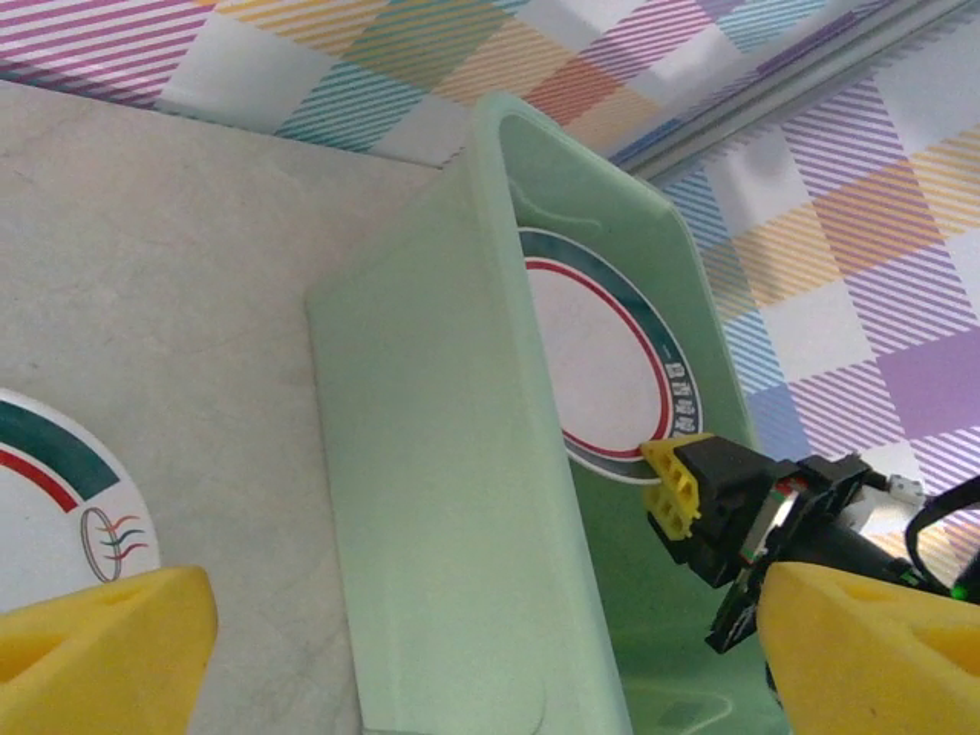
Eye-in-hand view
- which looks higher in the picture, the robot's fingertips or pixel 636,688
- The robot's fingertips are higher in the picture.
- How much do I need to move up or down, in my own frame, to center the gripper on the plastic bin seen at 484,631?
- Approximately 15 cm down.
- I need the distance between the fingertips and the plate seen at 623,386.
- About 30 cm.
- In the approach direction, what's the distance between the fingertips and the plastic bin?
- The plastic bin: 12 cm.
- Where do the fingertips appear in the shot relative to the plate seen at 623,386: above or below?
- The fingertips appear below the plate seen at 623,386 in the shot.
